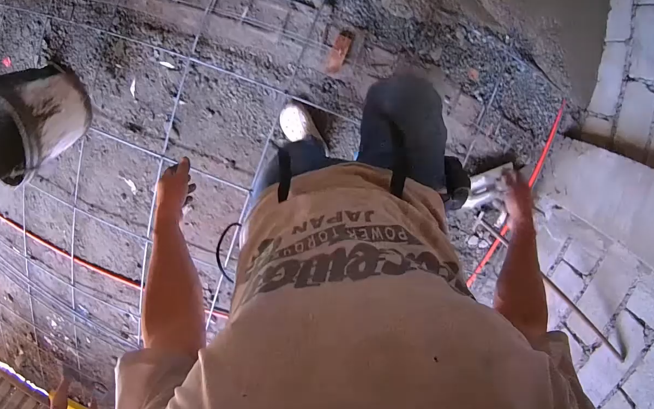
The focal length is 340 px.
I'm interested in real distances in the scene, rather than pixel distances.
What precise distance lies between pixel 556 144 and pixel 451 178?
1115mm

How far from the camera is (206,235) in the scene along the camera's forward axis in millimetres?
1410

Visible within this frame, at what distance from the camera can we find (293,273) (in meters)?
0.305

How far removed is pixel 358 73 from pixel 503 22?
2.223 feet

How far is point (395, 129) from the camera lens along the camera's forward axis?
1.757 feet

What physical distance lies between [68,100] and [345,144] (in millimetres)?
1055

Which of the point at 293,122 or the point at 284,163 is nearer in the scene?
the point at 284,163

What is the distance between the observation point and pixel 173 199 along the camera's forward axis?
545mm

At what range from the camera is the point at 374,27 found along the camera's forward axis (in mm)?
1138

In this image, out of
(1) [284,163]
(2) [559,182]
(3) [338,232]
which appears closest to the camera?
(3) [338,232]

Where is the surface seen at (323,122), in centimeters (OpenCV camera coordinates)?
(-1.1, -32.2, 130.4)

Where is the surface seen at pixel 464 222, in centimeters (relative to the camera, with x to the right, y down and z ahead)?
(65.5, 9.5, 150.8)

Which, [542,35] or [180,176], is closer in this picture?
[180,176]

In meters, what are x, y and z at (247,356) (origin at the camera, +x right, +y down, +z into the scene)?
(-0.051, 0.105, 0.208)

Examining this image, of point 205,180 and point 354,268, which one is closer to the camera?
point 354,268

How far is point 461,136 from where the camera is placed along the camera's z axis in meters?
1.315

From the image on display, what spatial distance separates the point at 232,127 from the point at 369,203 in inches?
39.48

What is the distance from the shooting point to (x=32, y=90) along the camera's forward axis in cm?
65.1

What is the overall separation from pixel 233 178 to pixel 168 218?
855 mm

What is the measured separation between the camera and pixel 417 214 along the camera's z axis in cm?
43.8

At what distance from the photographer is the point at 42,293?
4.716 feet

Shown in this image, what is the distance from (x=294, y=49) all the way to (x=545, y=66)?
111.4cm

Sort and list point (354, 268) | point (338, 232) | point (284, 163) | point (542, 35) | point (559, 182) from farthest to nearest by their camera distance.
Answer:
1. point (559, 182)
2. point (542, 35)
3. point (284, 163)
4. point (338, 232)
5. point (354, 268)
